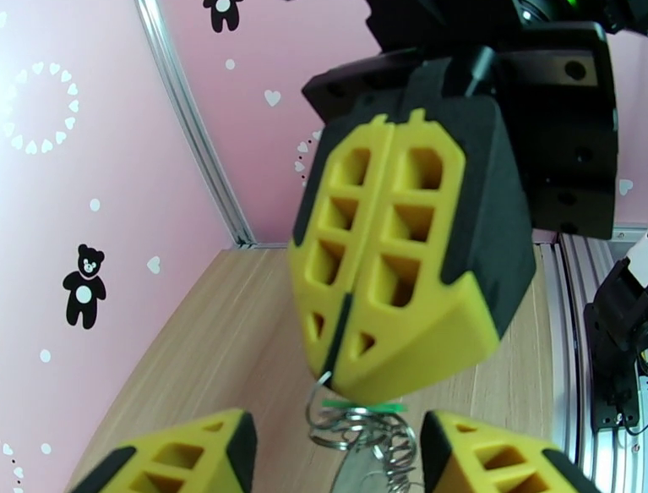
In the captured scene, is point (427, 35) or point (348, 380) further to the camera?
point (427, 35)

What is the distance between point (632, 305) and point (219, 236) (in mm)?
831

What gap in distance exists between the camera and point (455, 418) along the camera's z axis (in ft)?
0.265

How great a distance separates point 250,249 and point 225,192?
0.155 meters

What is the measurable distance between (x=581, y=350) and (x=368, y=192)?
0.451 m

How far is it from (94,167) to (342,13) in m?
0.523

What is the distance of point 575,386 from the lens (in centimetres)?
32.5

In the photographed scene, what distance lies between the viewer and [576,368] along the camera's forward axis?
0.342 meters

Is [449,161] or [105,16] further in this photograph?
[105,16]

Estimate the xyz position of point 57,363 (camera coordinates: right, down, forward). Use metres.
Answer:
(-0.466, 0.197, 0.443)

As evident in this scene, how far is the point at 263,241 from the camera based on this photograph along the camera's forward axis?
90.0cm

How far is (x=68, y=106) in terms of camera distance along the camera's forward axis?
472 mm

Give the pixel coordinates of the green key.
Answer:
[386, 408]

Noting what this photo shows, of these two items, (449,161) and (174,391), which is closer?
(449,161)

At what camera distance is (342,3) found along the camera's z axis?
19.13 inches

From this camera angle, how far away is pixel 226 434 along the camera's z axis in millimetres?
73

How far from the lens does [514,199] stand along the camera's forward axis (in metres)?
0.070

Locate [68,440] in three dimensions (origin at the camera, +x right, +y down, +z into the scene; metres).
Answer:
(-0.467, 0.344, 0.420)
